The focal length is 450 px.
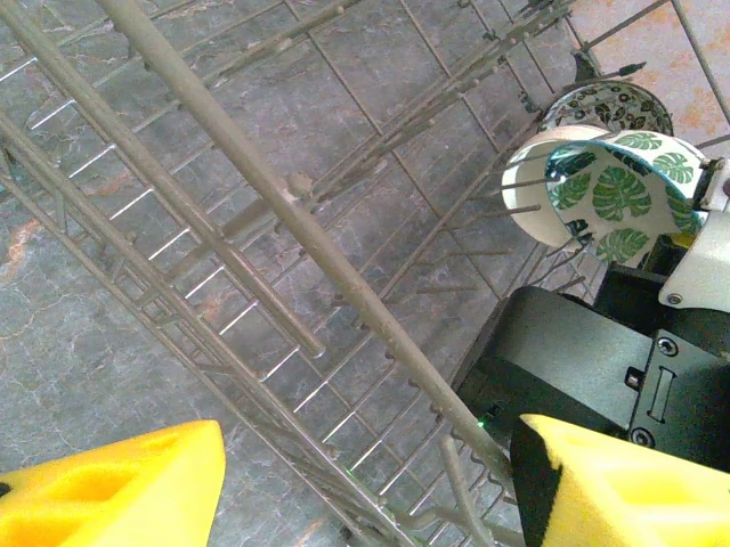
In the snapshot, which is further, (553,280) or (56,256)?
(553,280)

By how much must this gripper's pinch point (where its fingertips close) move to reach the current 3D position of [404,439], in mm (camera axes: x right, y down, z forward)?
(35, 100, 271)

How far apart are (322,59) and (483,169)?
0.641ft

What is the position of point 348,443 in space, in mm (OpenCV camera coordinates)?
(-8, 128, 338)

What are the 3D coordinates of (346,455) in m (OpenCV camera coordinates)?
(-0.010, 0.136, 0.336)

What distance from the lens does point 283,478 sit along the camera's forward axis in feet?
1.014

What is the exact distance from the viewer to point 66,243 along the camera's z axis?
0.262m

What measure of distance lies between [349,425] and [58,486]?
0.289 metres

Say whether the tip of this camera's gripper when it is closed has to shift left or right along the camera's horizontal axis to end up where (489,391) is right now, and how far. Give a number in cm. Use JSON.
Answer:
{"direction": "right", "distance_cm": 4.8}

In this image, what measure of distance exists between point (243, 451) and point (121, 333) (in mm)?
110

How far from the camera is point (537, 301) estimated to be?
6.47 inches

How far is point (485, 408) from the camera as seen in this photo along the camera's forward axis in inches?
6.86

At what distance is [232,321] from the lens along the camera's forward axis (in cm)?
30.6

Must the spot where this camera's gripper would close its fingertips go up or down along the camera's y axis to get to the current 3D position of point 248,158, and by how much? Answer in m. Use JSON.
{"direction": "up", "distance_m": 0.060}

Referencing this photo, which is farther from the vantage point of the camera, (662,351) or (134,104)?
(134,104)

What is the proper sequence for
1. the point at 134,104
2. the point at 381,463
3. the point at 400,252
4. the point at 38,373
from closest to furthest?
the point at 38,373
the point at 134,104
the point at 381,463
the point at 400,252

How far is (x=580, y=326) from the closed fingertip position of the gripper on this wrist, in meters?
0.103

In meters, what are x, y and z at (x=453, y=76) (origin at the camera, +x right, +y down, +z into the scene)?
(0.097, -0.205, 0.462)

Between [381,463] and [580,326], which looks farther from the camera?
[381,463]

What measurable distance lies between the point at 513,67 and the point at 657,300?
15.67 inches

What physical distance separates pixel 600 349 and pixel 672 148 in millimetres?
172

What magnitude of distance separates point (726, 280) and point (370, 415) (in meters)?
0.244

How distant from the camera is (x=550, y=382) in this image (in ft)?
0.494

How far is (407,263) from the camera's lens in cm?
39.3

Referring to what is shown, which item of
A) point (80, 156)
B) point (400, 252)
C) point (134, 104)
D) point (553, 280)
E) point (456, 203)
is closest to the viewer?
point (80, 156)

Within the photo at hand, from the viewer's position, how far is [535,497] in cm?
8.1

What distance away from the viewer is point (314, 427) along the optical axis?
0.327 meters
